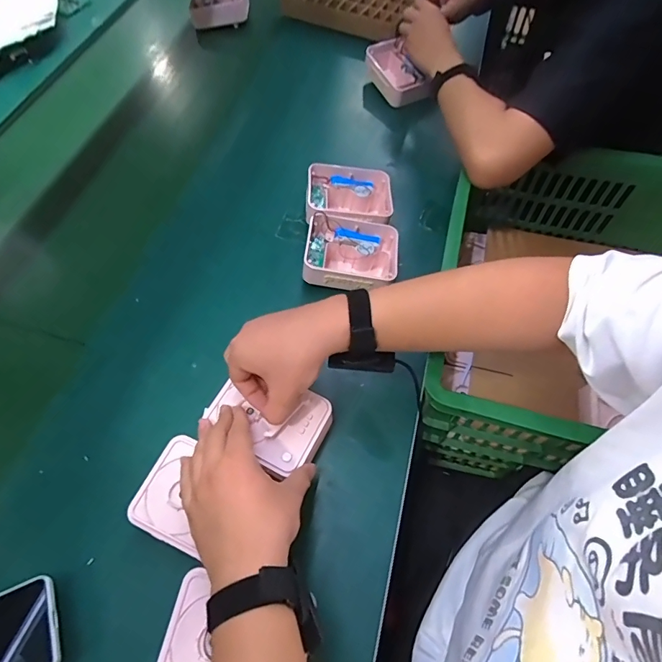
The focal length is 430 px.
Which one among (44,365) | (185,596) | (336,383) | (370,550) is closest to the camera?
(185,596)

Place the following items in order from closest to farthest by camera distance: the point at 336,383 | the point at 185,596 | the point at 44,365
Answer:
1. the point at 185,596
2. the point at 336,383
3. the point at 44,365

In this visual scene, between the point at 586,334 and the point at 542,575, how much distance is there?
0.685ft

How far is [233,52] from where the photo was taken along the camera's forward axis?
1001 mm

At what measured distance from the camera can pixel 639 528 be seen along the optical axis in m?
0.265

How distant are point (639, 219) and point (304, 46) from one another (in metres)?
0.772

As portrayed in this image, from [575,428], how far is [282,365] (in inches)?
11.90

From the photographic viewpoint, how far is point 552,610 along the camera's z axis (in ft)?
1.086

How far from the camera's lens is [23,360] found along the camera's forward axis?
59.3cm

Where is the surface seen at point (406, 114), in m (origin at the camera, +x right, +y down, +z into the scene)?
(0.143, -0.410, 0.812)

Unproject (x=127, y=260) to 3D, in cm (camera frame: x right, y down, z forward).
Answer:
(-40.5, -14.0, 85.3)

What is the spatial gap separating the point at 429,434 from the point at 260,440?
252mm

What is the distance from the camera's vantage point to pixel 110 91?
740 millimetres

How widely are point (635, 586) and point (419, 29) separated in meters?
0.790

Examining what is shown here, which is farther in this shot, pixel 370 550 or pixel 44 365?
pixel 44 365

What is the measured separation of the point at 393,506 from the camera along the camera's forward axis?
1.577 feet

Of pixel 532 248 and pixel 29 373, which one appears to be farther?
pixel 532 248

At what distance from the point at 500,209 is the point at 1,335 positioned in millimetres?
811

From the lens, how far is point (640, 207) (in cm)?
69.2

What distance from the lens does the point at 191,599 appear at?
39.2 cm

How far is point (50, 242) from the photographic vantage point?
2.636ft

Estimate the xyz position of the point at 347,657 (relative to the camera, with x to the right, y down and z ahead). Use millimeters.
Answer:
(16, 307, 403)

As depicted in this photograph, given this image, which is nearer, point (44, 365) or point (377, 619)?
point (377, 619)
